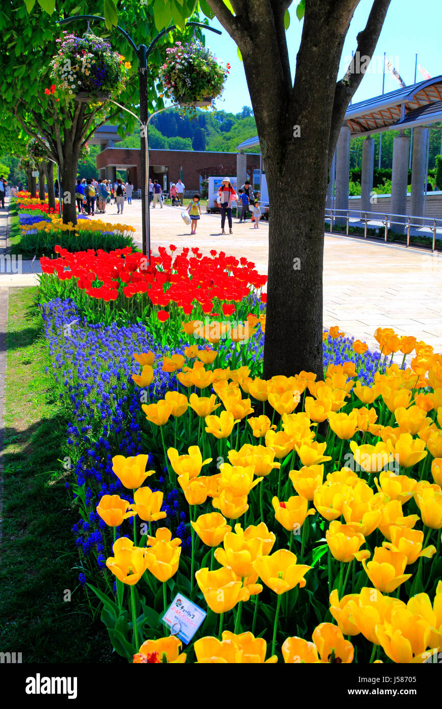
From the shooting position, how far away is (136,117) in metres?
10.3

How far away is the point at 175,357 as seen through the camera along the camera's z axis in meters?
3.14

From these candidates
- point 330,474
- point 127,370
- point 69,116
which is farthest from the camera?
point 69,116

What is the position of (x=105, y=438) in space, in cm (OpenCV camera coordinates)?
(-66, 48, 349)

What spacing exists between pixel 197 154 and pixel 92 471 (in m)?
70.1

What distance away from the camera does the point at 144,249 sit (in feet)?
32.5

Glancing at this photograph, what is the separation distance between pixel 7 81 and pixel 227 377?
999 centimetres

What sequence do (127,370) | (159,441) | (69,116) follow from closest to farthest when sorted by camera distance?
(159,441), (127,370), (69,116)

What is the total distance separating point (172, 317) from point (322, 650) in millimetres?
4903

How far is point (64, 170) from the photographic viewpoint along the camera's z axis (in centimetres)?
1416

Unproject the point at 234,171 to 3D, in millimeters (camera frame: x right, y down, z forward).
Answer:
(1422, -19998, 66750)

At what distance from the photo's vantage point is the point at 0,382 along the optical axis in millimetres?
5633

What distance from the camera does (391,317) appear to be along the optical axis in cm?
827

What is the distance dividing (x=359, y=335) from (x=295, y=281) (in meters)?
3.68

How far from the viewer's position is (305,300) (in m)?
3.61

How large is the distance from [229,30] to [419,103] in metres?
20.1

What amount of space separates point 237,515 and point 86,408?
243cm

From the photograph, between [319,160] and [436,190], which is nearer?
[319,160]

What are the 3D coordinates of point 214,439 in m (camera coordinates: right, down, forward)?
(-0.03, 0.42, 3.03)

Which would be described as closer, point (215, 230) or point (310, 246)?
point (310, 246)

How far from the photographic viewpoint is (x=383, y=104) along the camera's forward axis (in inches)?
795

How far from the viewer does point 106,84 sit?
892 centimetres

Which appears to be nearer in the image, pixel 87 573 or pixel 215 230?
pixel 87 573
